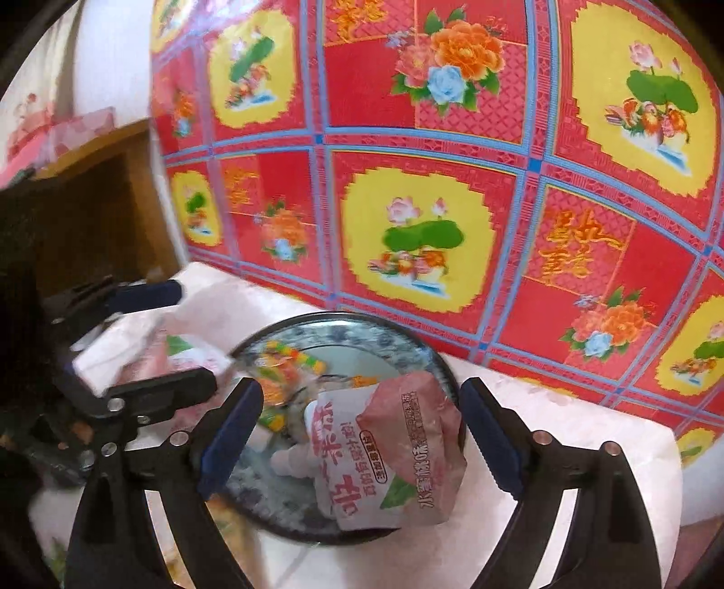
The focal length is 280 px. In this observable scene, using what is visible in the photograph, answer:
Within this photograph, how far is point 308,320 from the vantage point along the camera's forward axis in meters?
0.230

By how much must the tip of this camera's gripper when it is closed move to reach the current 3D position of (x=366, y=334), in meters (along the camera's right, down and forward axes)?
(0.002, -0.012, 0.096)

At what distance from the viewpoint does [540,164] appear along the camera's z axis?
0.120 metres

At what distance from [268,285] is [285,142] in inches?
6.90

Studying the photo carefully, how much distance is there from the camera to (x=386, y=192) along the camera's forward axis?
0.182 meters

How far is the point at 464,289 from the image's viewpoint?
197 mm

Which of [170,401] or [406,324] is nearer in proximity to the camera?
[170,401]

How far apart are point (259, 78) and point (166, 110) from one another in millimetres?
189

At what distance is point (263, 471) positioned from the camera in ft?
0.460

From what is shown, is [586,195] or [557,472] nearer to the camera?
[557,472]

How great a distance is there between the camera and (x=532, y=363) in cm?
19.9

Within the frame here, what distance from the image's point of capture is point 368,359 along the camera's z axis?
21.3 centimetres

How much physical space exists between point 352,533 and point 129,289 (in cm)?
20.2

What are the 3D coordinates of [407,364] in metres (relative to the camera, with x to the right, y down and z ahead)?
(0.033, 0.046, 0.204)

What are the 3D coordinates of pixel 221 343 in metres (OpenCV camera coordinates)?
(-0.130, 0.036, 0.230)

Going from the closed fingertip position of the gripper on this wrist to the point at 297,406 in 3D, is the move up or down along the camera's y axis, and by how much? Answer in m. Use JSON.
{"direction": "down", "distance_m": 0.029}

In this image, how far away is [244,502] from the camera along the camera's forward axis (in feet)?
0.376

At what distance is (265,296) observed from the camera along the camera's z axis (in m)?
0.283

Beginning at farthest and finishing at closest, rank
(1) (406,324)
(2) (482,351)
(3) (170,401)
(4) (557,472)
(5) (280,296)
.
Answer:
(5) (280,296), (1) (406,324), (2) (482,351), (3) (170,401), (4) (557,472)

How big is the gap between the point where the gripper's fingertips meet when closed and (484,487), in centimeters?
10.6

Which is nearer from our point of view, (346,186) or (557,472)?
(557,472)

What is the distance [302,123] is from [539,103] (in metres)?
0.163

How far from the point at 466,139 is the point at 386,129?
0.169 ft

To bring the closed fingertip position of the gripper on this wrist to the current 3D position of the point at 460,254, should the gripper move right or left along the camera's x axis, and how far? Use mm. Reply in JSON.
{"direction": "right", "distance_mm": 67}

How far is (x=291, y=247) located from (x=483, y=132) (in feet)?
0.651

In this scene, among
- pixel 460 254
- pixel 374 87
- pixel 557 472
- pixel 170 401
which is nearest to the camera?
pixel 557 472

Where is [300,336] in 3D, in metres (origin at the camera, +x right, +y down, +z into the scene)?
(-0.051, 0.027, 0.224)
